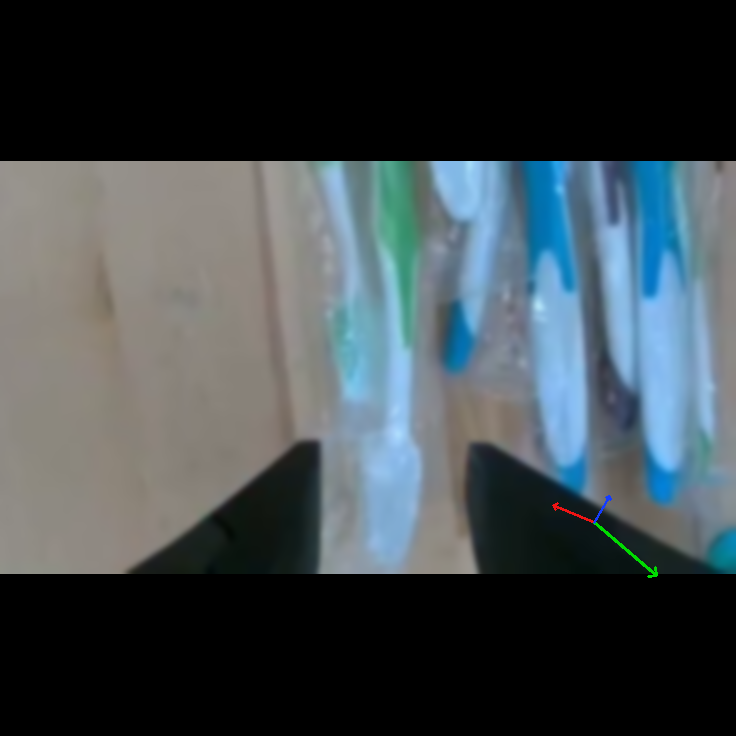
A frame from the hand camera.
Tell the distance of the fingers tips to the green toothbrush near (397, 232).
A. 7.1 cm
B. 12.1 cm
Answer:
A
